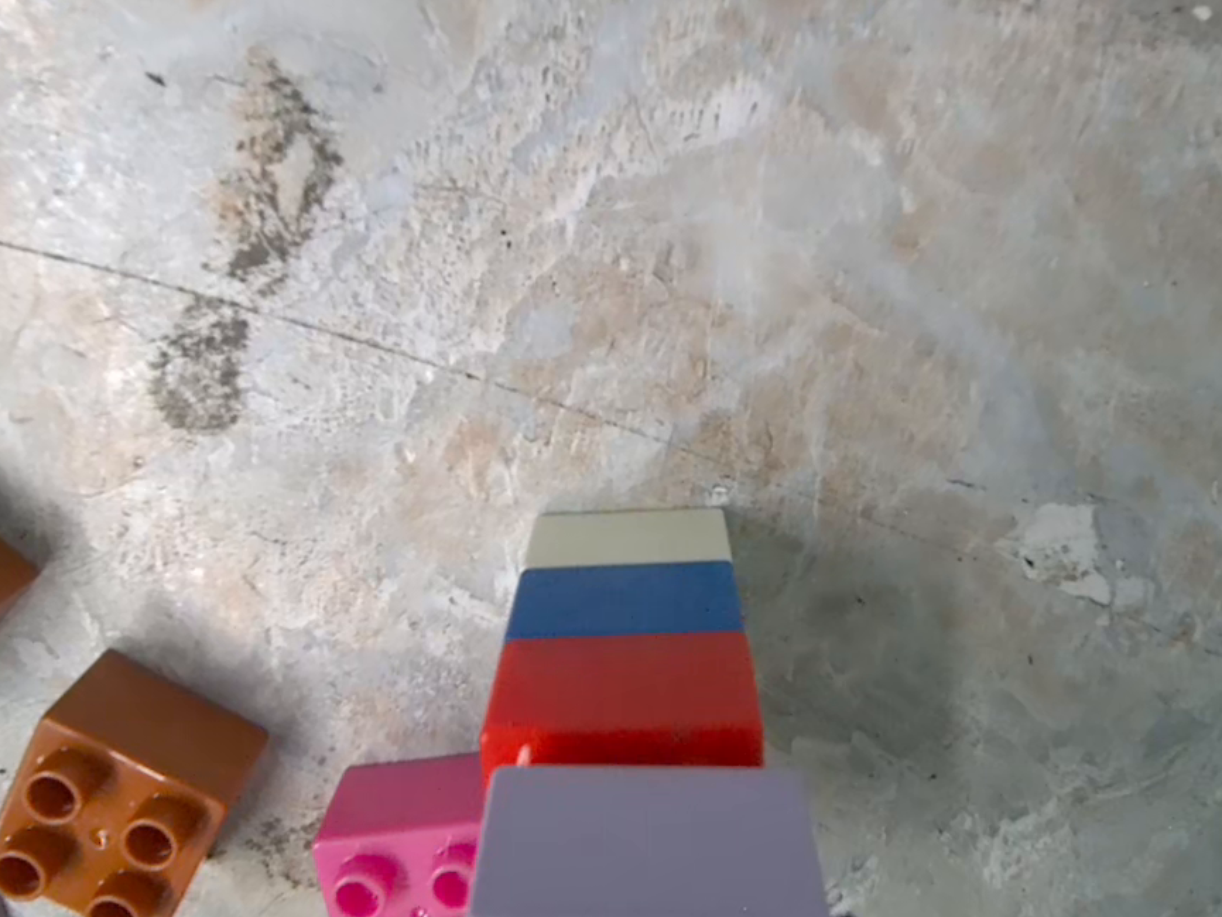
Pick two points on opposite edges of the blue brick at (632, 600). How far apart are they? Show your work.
Physical size: about 3.1 cm
Opposite edges: (513, 605), (736, 596)
Apparent size = sqrt((736 - 513)^2 + (605 - 596)^2) = 223 px
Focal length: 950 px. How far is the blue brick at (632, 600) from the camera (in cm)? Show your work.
Distance = focal length * physical size / apparent size = 950 * 3.1 / 223 = 13.2 cm
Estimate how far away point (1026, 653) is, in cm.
16.5
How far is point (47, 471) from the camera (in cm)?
15.7
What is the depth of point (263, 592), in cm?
16.2
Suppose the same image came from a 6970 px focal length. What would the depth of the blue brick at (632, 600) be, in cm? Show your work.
Distance = focal length * physical size / apparent size = 6970 * 3.1 / 223 = 96.9 cm
